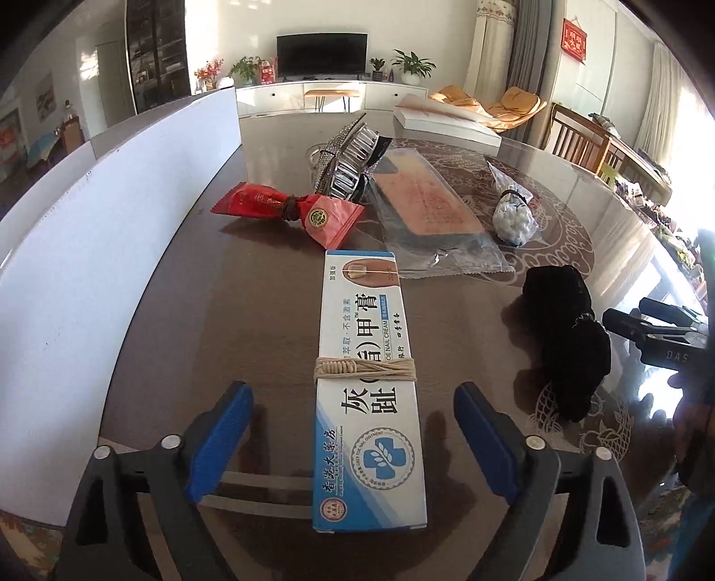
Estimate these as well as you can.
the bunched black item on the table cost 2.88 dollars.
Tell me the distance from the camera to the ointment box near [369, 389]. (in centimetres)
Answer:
10.9 centimeters
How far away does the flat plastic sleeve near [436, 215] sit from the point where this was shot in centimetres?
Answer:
21.2 centimeters
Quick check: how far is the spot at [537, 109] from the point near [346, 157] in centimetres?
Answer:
231.0 centimeters
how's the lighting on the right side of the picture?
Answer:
it's bright there, with strong daylight coming in and glaring off the tabletop.
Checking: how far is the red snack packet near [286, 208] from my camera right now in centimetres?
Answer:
19.4 centimeters
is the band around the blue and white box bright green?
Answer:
no, it's tan
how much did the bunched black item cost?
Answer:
2.88 dollars
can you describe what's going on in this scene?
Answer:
a gripper is reaching over a shiny brown table with a blue and white box in front of it, plus a red wrapper, a clear plastic pouch and a bunched black item. another gripper pokes in from the right. behind the table there's a living room with a tv on a white cabinet, potted plants and curtains.
